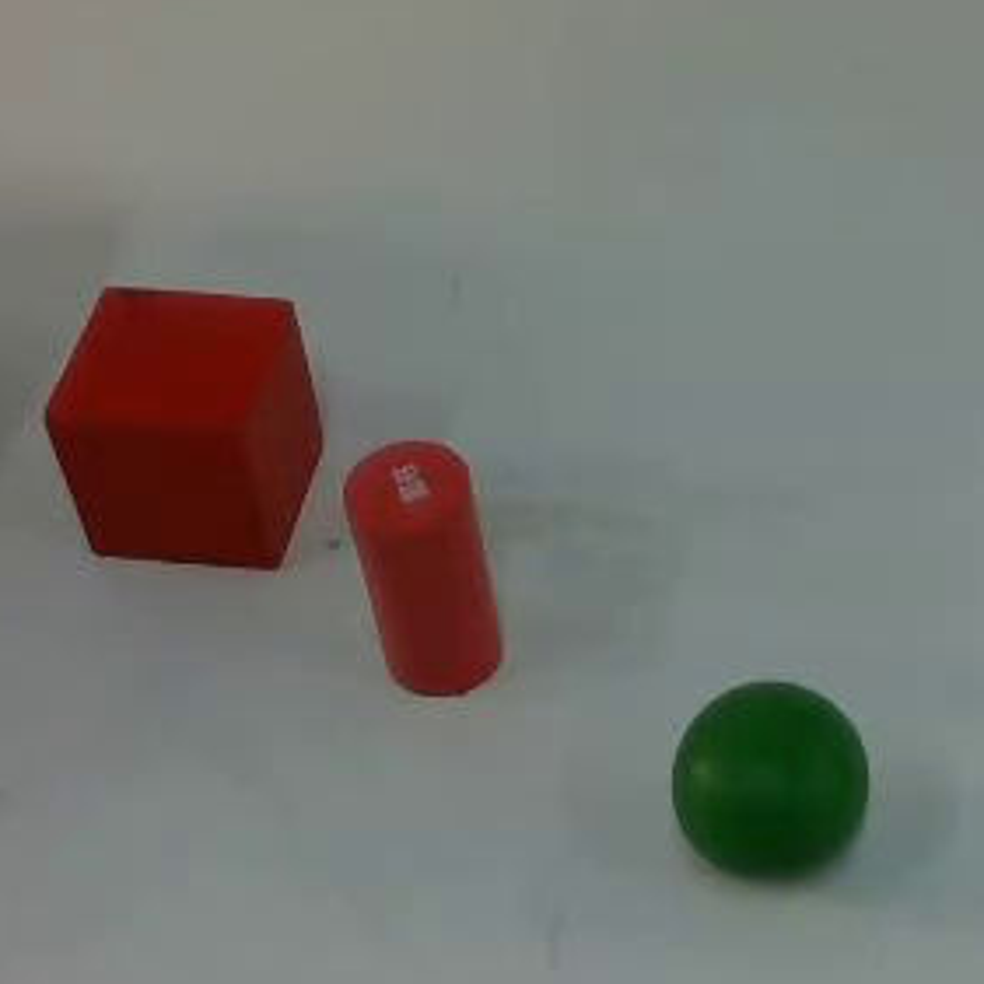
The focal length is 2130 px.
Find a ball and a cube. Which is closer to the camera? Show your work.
Ball: at (768, 782), depth ≈ 44.4 cm
Cube: at (183, 421), depth ≈ 49.9 cm
Depths: 44.4 < 49.9
Closer to the camera: ball
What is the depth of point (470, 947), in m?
0.456
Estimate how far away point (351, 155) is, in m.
0.646
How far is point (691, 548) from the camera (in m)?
0.531
